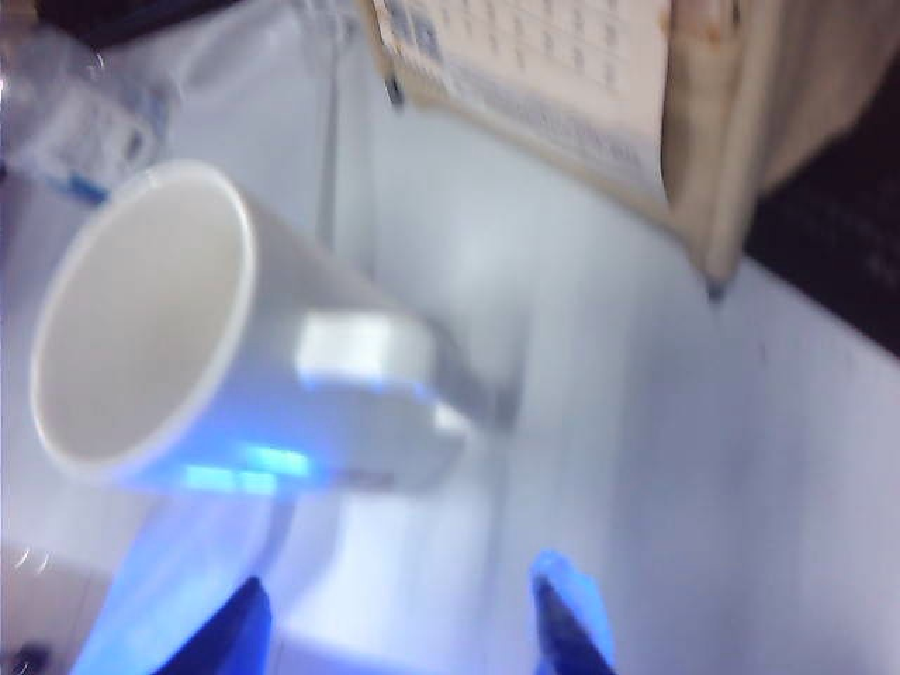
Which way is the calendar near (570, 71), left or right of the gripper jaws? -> Right!
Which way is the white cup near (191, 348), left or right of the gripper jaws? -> Left!
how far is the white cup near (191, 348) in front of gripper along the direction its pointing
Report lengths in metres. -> About 0.107 metres, forward only.
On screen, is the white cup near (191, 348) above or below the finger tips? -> In the photo, the white cup near (191, 348) is above the finger tips.
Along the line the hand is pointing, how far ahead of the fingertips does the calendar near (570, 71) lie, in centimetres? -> I'd say 14.4 centimetres.
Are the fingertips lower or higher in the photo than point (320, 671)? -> The fingertips are higher in the photo.
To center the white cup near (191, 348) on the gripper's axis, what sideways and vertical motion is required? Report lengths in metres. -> Move the gripper 0.078 metres left and 0.028 metres down.
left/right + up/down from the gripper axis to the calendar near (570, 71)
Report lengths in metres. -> The alignment correction needed for the calendar near (570, 71) in the end effector's frame is 0.039 metres right and 0.049 metres up.
